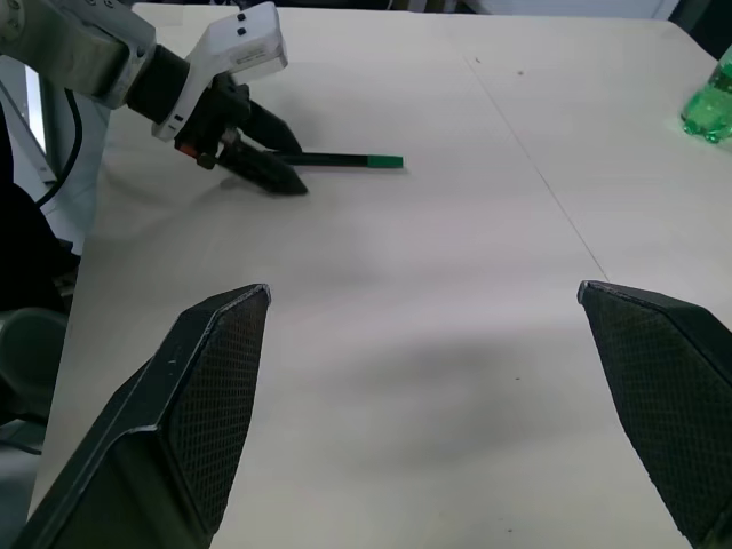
The camera is separated from the marker located at 342,160 by 39.4 cm.
Along the camera's viewing axis, point 128,81 is 28.3 cm out.
The estimated depth of point 697,459 from the camera is 6.7 cm.
